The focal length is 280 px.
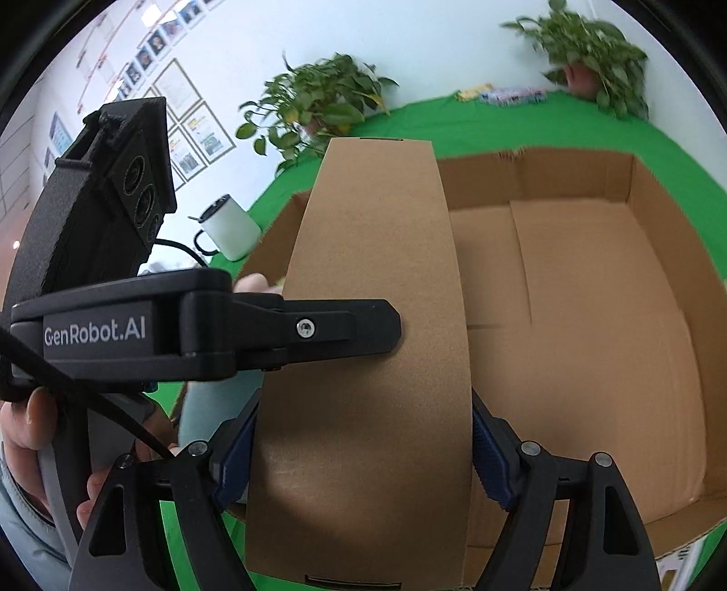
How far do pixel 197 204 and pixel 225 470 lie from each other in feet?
6.246

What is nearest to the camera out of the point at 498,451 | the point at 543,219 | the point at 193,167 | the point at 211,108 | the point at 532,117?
the point at 498,451

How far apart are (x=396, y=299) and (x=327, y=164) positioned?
0.357 feet

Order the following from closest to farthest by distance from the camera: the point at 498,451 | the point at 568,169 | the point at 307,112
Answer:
the point at 498,451, the point at 568,169, the point at 307,112

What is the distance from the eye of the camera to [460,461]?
0.082 meters

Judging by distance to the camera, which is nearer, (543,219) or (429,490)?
(429,490)

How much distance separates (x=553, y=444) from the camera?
128 mm

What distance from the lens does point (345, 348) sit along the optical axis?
0.289 feet

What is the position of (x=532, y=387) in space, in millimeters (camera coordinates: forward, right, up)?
(158, 112, -49)

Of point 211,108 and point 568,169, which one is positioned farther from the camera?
point 211,108

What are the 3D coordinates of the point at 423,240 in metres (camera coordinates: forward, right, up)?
(0.126, 0.028, 0.035)

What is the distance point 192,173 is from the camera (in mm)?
1244

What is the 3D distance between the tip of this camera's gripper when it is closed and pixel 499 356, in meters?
0.109

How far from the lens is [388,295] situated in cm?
11.2

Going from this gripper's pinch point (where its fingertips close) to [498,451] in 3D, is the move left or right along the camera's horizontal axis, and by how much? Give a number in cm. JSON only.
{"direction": "right", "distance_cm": 4.0}

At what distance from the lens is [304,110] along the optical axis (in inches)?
25.51

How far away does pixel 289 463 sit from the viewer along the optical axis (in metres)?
0.083

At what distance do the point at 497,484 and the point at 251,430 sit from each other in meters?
0.085

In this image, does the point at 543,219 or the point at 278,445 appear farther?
the point at 543,219

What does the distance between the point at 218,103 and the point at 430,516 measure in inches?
56.68

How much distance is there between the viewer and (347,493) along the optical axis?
0.258 feet

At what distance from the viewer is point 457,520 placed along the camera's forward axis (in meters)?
0.072

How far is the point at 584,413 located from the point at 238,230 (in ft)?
1.649

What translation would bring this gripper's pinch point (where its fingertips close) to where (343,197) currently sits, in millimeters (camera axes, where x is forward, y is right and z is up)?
(13, -13, 101)

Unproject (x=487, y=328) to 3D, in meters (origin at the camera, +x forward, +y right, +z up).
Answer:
(0.199, 0.094, -0.010)

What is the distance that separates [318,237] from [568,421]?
7.21 inches

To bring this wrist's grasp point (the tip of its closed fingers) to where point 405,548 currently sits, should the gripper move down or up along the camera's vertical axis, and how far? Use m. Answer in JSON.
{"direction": "down", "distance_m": 0.041}
